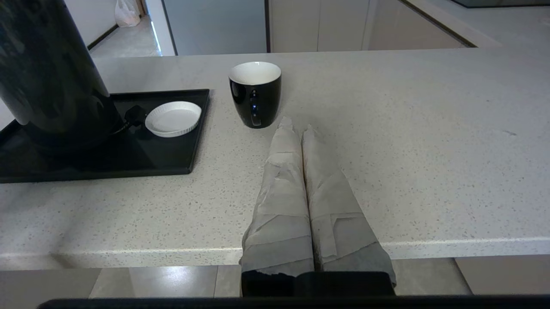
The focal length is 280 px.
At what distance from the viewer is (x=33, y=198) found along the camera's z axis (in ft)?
1.27

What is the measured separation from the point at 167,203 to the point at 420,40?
1344mm

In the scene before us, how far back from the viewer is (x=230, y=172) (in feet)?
1.37

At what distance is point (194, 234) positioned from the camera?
0.34m

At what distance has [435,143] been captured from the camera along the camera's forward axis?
465mm

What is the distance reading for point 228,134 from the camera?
0.49 metres

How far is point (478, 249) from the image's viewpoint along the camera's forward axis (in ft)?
1.08

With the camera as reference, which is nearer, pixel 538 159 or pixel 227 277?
pixel 538 159

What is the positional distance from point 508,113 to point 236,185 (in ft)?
1.76

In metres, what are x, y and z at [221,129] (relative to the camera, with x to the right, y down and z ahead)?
(-0.100, -0.048, 0.501)

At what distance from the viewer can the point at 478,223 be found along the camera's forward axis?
1.130 feet

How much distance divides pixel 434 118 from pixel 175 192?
47.3cm

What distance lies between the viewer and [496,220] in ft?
1.14

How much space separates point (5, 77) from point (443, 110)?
70.3 cm

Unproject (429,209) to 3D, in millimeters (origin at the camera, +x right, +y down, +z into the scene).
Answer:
(201, 71, 363)

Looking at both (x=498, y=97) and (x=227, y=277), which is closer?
(x=498, y=97)

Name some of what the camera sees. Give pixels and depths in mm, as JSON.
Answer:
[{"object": "cup", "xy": [255, 92], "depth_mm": 436}]

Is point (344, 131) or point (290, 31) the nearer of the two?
point (344, 131)
